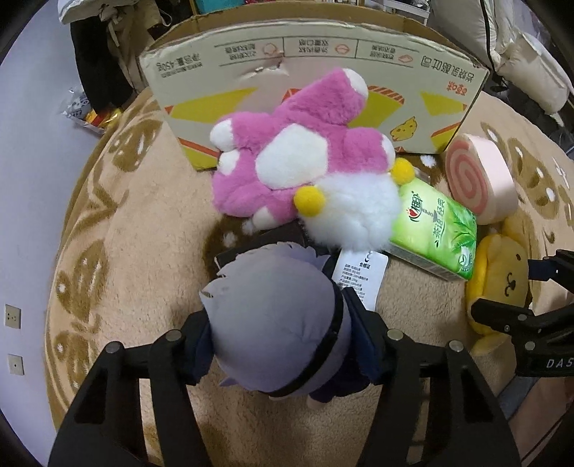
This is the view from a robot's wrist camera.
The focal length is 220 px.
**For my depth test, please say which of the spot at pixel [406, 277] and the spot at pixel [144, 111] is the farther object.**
The spot at pixel [144, 111].

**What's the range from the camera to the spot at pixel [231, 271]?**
~9.9 centimeters.

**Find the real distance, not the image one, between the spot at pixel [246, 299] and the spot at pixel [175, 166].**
~16.7 centimeters.

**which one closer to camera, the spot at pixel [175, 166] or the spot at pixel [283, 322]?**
The spot at pixel [283, 322].

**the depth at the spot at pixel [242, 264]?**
~10.0 centimeters.

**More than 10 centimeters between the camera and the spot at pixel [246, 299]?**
No.

